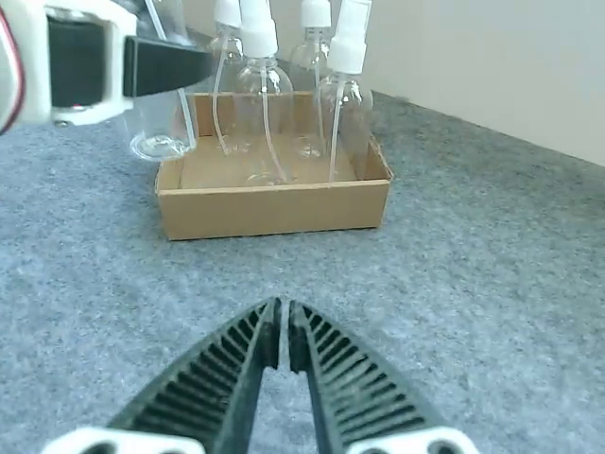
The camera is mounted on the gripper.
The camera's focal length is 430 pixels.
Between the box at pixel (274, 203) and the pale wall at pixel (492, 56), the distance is 0.28 meters.
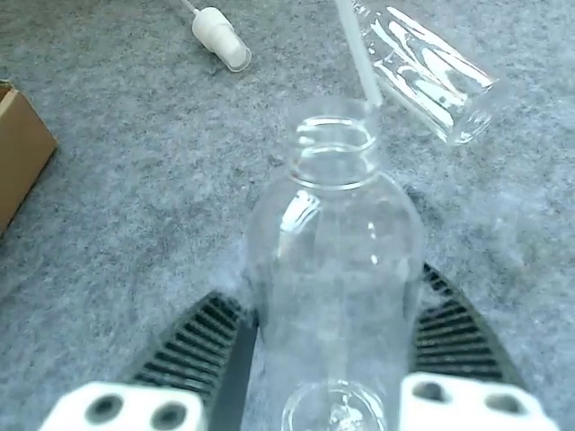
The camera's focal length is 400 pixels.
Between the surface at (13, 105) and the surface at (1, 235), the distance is 0.06 meters.
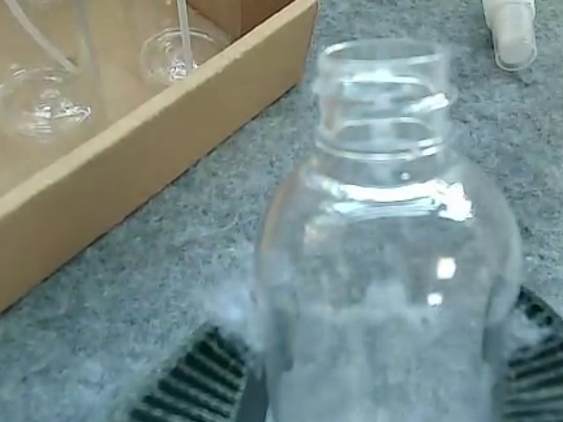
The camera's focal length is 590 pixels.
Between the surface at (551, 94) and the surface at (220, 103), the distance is 0.15 meters.
